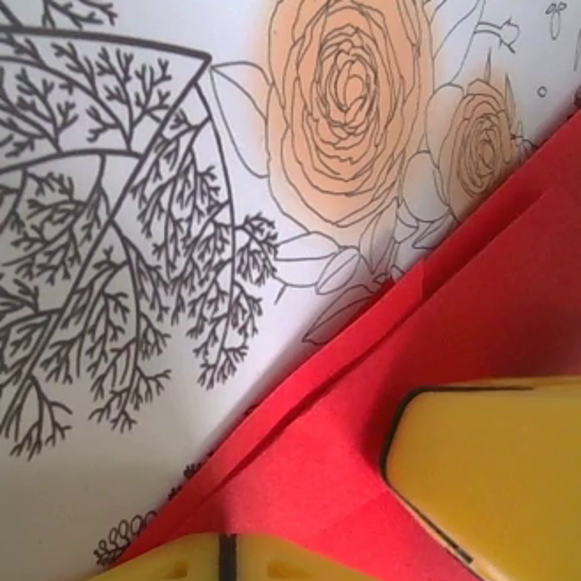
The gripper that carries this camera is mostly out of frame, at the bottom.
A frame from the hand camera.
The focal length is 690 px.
Gripper needs to face the red paper at (x=537, y=283). What's the shift across and up/down? Report lengths in m. Round it. Answer in JSON. Positive means right and down. -> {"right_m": 0.06, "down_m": -0.02}
how far is the red paper at (x=537, y=283) in front of gripper along the direction its pointing
Report lengths in m. Round it. Answer in JSON. -> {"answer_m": 0.06}
